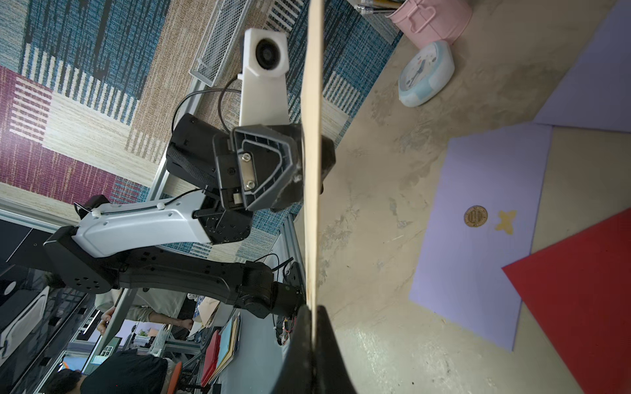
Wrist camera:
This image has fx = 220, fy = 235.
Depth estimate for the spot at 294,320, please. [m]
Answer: 0.482 m.
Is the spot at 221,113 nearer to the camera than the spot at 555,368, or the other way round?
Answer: The spot at 555,368.
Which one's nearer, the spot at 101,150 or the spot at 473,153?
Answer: The spot at 473,153.
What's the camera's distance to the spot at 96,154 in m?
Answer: 0.587 m.
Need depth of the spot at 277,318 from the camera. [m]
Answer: 0.564 m.
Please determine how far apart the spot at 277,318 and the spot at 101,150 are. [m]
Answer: 0.619 m.
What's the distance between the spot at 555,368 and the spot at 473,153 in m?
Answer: 0.214 m.
